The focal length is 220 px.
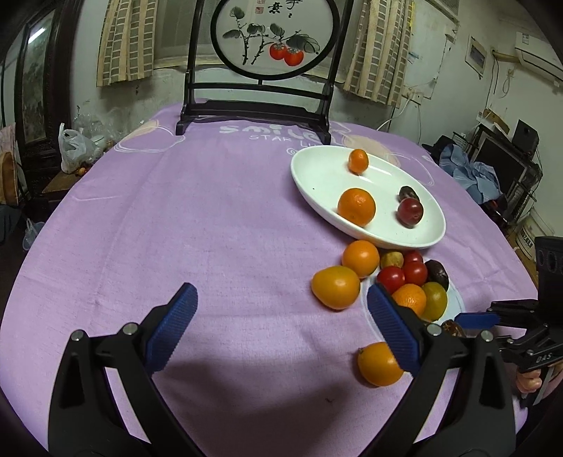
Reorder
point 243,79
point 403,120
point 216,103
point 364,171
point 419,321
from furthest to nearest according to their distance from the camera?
point 403,120 > point 243,79 > point 216,103 > point 364,171 > point 419,321

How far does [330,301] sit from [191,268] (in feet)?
0.403

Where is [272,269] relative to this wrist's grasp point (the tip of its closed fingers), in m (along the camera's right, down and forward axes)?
(-0.008, 0.008, 0.067)

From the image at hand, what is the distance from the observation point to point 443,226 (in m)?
0.250

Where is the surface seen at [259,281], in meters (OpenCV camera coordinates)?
(-0.019, 0.051, 0.184)

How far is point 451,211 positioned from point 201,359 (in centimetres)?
49.3

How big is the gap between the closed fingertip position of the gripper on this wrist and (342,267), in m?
0.069

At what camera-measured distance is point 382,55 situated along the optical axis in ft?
2.286

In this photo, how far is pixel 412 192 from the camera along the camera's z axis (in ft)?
1.041

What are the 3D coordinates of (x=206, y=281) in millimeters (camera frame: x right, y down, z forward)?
(-64, 50, 173)

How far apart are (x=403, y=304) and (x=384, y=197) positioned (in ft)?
0.737

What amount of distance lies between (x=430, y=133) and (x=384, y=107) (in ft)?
1.453

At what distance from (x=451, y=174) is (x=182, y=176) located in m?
1.280

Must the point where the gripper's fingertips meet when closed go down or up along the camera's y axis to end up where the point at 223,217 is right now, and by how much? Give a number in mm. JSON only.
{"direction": "up", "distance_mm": 41}

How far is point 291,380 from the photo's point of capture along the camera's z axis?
12.3cm

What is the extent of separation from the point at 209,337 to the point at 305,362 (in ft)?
0.241

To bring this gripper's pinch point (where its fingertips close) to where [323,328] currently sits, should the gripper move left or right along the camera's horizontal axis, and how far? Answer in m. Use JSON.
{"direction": "right", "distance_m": 0.035}

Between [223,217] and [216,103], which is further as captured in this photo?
[216,103]

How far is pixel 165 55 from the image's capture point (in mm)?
734

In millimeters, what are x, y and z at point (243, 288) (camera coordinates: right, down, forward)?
(-32, 56, 176)

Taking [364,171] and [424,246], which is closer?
[424,246]

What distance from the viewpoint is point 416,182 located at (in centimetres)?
34.4

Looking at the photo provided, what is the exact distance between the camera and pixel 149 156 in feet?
0.986

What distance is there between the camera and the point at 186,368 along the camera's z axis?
11.5 centimetres

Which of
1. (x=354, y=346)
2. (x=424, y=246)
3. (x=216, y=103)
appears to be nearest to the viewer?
(x=354, y=346)

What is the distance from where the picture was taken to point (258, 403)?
106 millimetres

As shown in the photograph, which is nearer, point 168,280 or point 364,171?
point 168,280
